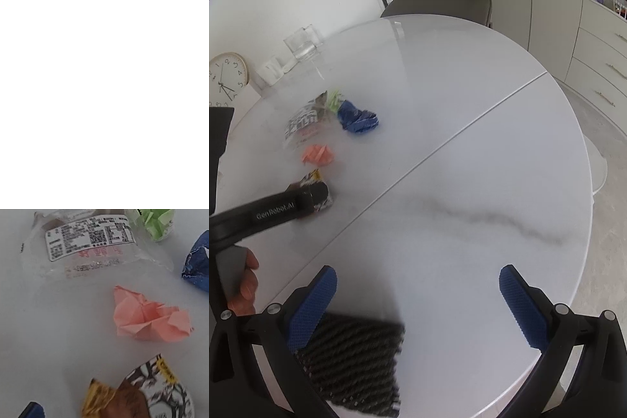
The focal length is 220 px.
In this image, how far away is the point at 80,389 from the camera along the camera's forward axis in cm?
13.1

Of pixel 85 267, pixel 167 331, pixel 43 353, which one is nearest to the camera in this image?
pixel 167 331

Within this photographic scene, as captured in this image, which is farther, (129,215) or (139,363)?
(129,215)

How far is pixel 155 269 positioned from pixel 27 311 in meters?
0.104

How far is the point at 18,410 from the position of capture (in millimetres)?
126

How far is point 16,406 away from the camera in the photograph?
128 mm

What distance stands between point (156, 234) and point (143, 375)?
0.120 metres

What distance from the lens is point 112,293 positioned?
6.37 inches

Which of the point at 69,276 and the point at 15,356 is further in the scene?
the point at 69,276

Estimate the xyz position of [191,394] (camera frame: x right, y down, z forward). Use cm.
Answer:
(5.6, 5.2, 12.7)

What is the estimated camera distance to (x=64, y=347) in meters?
0.145

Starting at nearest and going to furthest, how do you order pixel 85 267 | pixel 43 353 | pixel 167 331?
pixel 167 331
pixel 43 353
pixel 85 267

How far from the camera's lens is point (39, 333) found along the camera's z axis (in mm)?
150

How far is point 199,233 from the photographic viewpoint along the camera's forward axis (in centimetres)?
19.4

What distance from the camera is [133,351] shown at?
0.141 meters

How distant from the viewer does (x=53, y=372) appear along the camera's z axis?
137 mm

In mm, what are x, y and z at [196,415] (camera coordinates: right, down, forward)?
(58, 64, 120)

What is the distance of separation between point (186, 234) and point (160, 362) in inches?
5.31

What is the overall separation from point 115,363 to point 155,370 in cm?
3.0

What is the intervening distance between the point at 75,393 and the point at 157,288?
0.096m

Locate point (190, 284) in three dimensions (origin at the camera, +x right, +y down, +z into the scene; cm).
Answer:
(6.7, -2.5, 16.4)

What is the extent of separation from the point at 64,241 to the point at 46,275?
4.1 cm

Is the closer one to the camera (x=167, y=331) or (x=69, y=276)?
(x=167, y=331)
